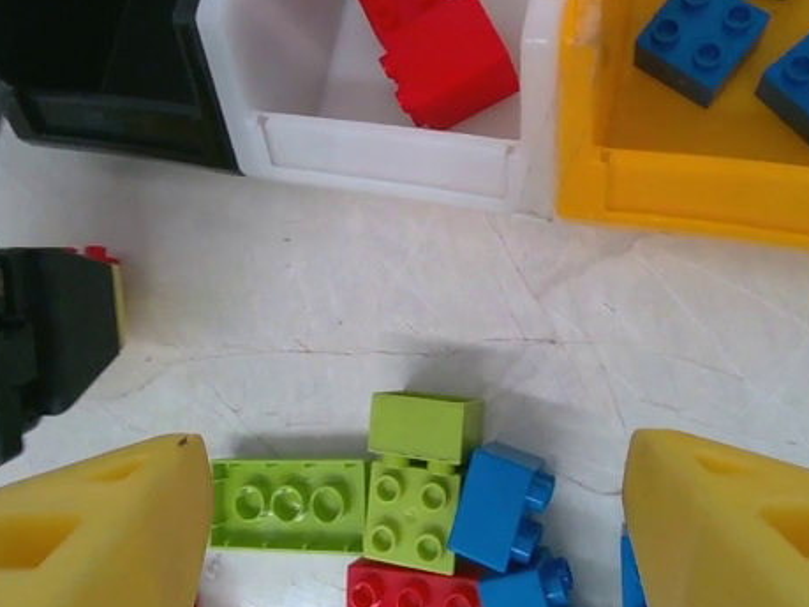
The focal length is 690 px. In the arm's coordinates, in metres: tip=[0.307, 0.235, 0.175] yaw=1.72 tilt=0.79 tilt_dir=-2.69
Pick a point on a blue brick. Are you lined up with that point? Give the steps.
Blue brick: at (497, 505)
Going straight down, the gripper lands at: (551, 431)
Offset right in the image ~ -0.014 m
Offset up in the image ~ -0.020 m
Image right, in the arm's axes = (cos(yaw), sin(yaw)) = (cos(1.72), sin(1.72)) = (-0.149, 0.989)
Image up, in the arm's axes = (-sin(yaw), cos(yaw)) = (-0.989, -0.149)
Move = offset right * image right + offset up * image up = -0.014 * (-0.149, 0.989) + (-0.020) * (-0.989, -0.149) = (0.022, -0.011) m
Goal = tip + move = (0.307, 0.235) + (0.022, -0.011) = (0.329, 0.224) m
Distance to move = sqrt(0.022**2 + (-0.011)**2) = 0.025 m
Lined up (within 0.02 m)? 0.025 >= 0.02, so no
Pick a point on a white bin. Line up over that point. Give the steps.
White bin: at (378, 143)
Going straight down, the gripper lands at: (551, 431)
Offset right in the image ~ -0.046 m
Offset up in the image ~ 0.096 m
Image right, in the arm's axes = (cos(yaw), sin(yaw)) = (cos(1.72), sin(1.72)) = (-0.149, 0.989)
Image up, in the arm's axes = (-sin(yaw), cos(yaw)) = (-0.989, -0.149)
Move = offset right * image right + offset up * image up = -0.046 * (-0.149, 0.989) + 0.096 * (-0.989, -0.149) = (-0.088, -0.060) m
Goal = tip + move = (0.307, 0.235) + (-0.088, -0.060) = (0.219, 0.175) m
Distance to move = sqrt((-0.088)**2 + (-0.060)**2) = 0.107 m
Lined up before the move (within 0.02 m)? 0.107 >= 0.02, so no
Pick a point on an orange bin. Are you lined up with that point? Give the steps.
Orange bin: at (730, 196)
Going straight down, the gripper lands at: (551, 431)
Offset right in the image ~ 0.062 m
Offset up in the image ~ 0.067 m
Image right, in the arm's axes = (cos(yaw), sin(yaw)) = (cos(1.72), sin(1.72)) = (-0.149, 0.989)
Image up, in the arm's axes = (-sin(yaw), cos(yaw)) = (-0.989, -0.149)
Move = offset right * image right + offset up * image up = 0.062 * (-0.149, 0.989) + 0.067 * (-0.989, -0.149) = (-0.076, 0.051) m
Goal = tip + move = (0.307, 0.235) + (-0.076, 0.051) = (0.231, 0.286) m
Distance to move = sqrt((-0.076)**2 + 0.051**2) = 0.092 m
Lined up (within 0.02 m)? 0.092 >= 0.02, so no
